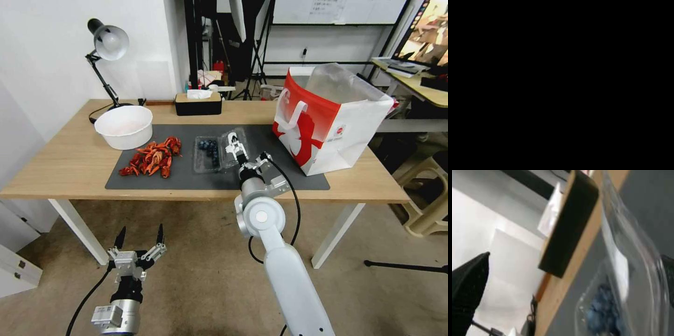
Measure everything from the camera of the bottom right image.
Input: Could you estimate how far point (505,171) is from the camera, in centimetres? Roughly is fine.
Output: 75
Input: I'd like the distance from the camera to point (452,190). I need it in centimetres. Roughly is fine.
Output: 64
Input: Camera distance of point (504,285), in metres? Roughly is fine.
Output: 0.82
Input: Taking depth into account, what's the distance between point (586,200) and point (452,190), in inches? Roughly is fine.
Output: 17
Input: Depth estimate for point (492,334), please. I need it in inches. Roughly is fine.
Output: 29
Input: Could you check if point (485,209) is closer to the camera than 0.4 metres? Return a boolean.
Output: False
